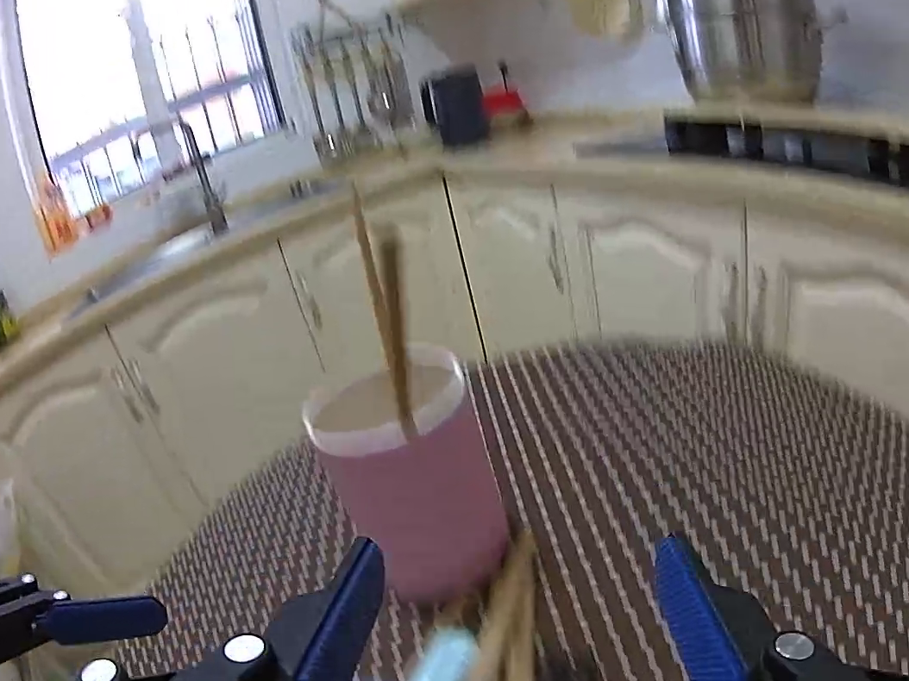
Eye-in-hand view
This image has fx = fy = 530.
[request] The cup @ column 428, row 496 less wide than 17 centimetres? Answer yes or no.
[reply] Yes.
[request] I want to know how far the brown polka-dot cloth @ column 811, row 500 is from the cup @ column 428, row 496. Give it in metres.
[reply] Around 0.210 metres.
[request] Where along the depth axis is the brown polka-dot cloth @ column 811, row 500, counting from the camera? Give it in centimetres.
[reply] Around 26.9 centimetres.
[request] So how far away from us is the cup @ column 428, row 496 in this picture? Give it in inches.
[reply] Around 9.3 inches.
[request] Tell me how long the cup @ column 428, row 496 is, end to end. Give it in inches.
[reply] Around 4.9 inches.
